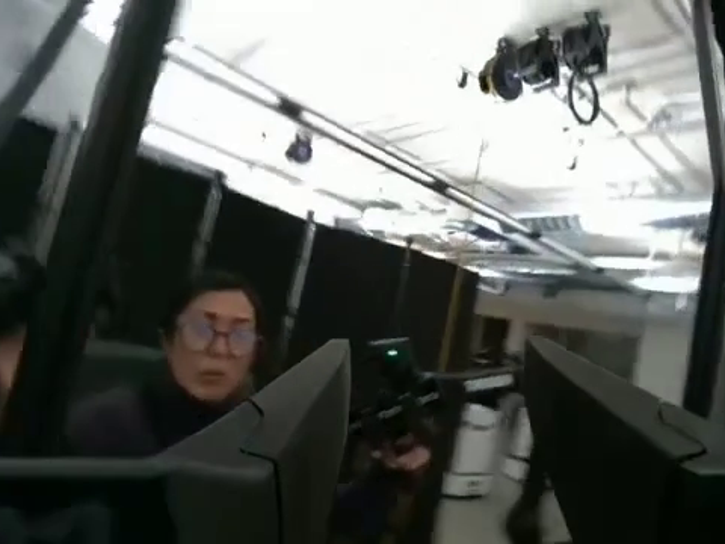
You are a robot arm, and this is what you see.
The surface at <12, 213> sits 1.7 meters from the camera.
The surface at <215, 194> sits 2.1 meters from the camera.
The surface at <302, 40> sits 3.1 meters from the camera.
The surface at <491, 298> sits 5.4 meters from the camera.
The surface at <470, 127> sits 3.6 meters from the camera.
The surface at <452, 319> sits 2.6 meters from the camera.
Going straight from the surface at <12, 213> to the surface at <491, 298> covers 4.5 meters.
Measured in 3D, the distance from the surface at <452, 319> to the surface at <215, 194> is 1.3 meters.
